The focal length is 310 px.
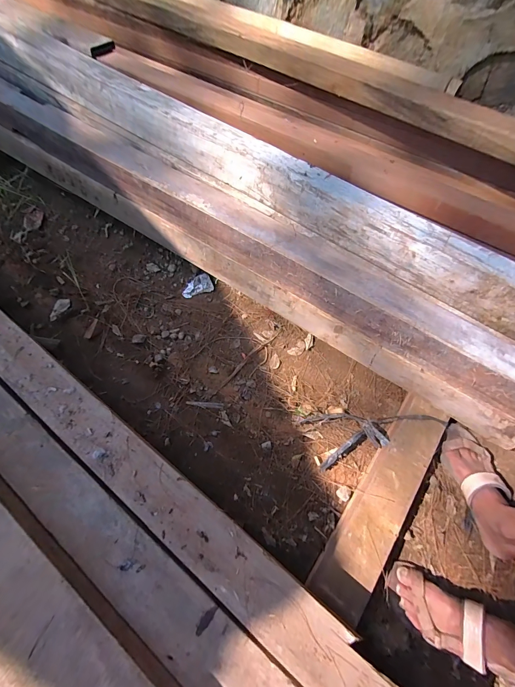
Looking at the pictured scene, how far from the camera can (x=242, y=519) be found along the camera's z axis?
0.674 meters

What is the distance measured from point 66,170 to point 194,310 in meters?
0.610

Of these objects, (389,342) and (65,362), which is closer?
(389,342)

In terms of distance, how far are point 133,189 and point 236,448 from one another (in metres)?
0.747

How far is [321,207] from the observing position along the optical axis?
70.0 cm

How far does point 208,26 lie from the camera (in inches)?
33.77

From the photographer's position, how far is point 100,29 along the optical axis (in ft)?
3.456

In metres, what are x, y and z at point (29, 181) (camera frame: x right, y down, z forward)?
(-0.823, -0.584, 1.116)

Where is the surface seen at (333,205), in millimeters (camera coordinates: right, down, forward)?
(167, -304, 680)

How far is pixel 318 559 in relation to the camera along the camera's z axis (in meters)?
0.629

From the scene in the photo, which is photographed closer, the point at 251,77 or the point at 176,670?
the point at 176,670

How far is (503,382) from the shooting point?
584 mm

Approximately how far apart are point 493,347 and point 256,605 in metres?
0.632

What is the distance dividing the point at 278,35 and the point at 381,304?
0.789 m

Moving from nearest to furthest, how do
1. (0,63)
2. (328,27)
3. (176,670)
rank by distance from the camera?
(176,670), (328,27), (0,63)

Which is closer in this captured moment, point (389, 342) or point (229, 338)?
point (389, 342)

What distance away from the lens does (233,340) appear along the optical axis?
0.889 metres

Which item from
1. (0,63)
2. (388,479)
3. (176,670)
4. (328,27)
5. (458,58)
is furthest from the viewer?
(0,63)

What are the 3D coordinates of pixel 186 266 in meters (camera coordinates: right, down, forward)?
(-0.232, -0.250, 1.006)

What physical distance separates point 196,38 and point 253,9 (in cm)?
17.9

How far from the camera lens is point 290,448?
0.754 metres

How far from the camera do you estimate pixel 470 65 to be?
74.8 cm

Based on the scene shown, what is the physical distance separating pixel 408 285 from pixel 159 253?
76.0 cm
